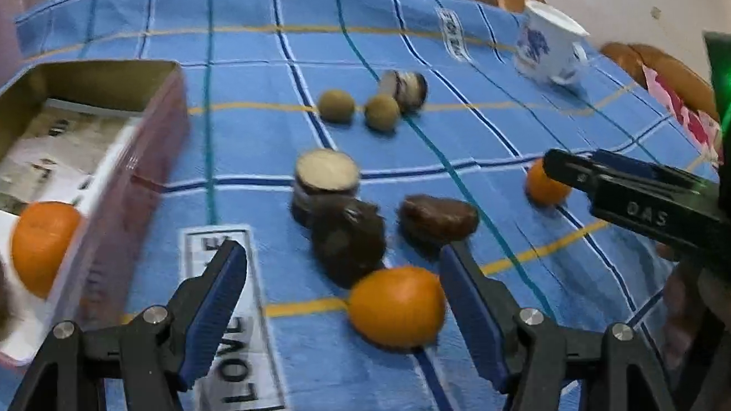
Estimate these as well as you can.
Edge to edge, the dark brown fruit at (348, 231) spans 3.3 cm.
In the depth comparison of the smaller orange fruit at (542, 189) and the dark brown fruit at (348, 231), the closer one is the dark brown fruit.
